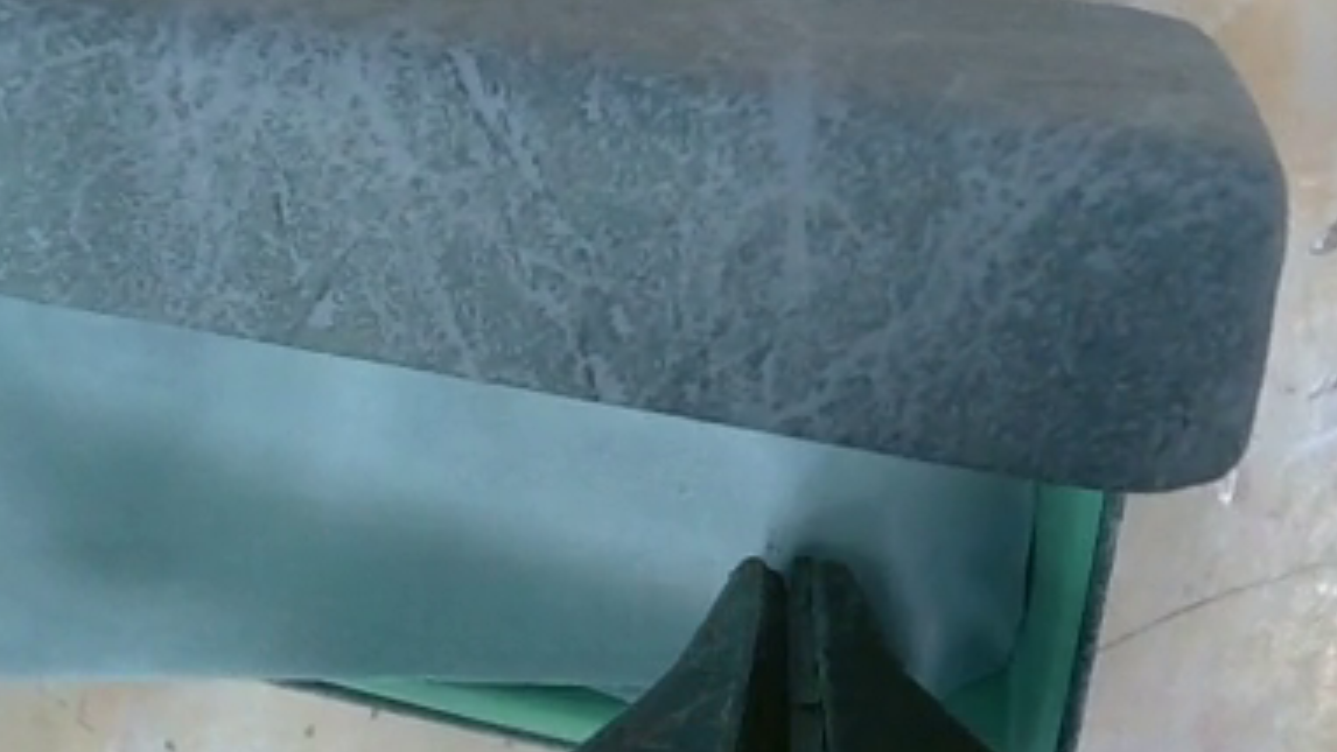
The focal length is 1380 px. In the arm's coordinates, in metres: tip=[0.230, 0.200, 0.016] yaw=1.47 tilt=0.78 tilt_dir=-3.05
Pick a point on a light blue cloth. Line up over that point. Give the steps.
Light blue cloth: at (120, 494)
Where the gripper would land: (809, 572)
Error right in the picture ≈ -0.079 m
Error up in the picture ≈ 0.007 m
Picture right, in the arm's axes = (cos(yaw), sin(yaw)) = (cos(1.47), sin(1.47)) = (0.101, 0.995)
Picture up, in the arm's axes = (-sin(yaw), cos(yaw)) = (-0.995, 0.101)
Move = error right * picture right + error up * picture up = -0.079 * (0.101, 0.995) + 0.007 * (-0.995, 0.101) = (-0.015, -0.078) m
Goal = tip + move = (0.230, 0.200) + (-0.015, -0.078) = (0.215, 0.122) m
Distance to move = sqrt((-0.015)^2 + (-0.078)^2) = 0.079 m
Lined up before the move (within 0.02 m)? 0.079 >= 0.02, so no
